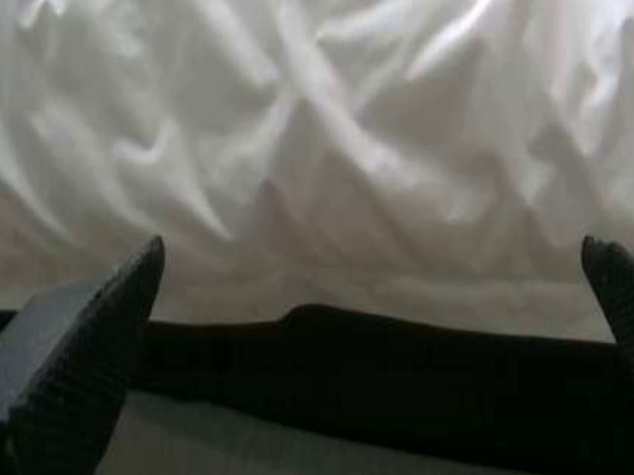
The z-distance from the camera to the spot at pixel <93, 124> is 0.343 m.
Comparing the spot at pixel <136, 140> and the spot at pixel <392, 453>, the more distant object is the spot at pixel <392, 453>.
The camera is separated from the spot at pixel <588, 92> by 0.322 m.
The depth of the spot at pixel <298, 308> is 0.395 m.
